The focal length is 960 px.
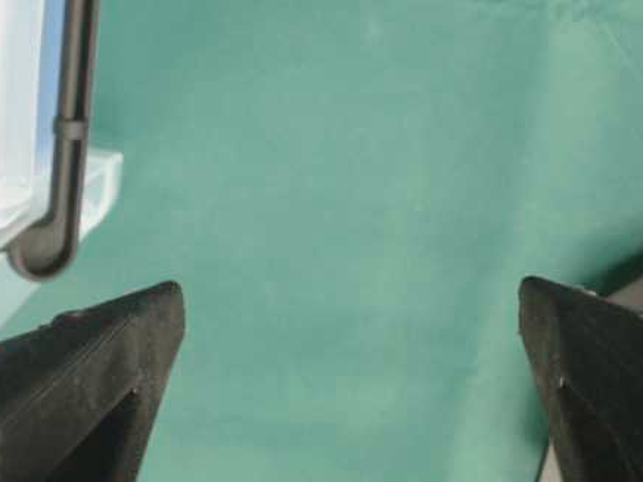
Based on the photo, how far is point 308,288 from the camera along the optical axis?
40.2 centimetres

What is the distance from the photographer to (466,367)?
1.336ft

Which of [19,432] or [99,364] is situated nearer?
[19,432]

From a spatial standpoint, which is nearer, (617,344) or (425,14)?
(617,344)

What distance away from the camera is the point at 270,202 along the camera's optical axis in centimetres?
39.2

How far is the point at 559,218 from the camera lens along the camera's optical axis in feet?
1.266

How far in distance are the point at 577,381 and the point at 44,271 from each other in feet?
0.663

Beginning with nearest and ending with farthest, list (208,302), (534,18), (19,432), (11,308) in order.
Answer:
(19,432)
(11,308)
(534,18)
(208,302)

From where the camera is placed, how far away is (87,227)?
37.5 centimetres

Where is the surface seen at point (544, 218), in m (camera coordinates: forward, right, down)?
(0.386, 0.091, -0.009)

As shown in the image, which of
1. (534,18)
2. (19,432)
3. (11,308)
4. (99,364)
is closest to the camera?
(19,432)

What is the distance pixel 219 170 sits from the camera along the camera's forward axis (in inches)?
15.33

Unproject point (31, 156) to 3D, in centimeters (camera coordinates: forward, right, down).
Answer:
(23.4, -7.0, -2.0)

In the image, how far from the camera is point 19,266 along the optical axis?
28.3 cm

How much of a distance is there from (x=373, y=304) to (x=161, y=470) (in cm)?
12.5

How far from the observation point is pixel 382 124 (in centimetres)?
38.0

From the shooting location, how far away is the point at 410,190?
387mm

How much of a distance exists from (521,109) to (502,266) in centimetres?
6.5

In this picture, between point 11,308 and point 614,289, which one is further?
point 614,289

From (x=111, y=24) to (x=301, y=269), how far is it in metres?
0.122

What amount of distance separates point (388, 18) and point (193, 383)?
17.5cm

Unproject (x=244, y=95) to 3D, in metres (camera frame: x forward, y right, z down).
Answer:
(0.380, -0.030, -0.057)

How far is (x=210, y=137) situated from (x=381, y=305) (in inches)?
3.89
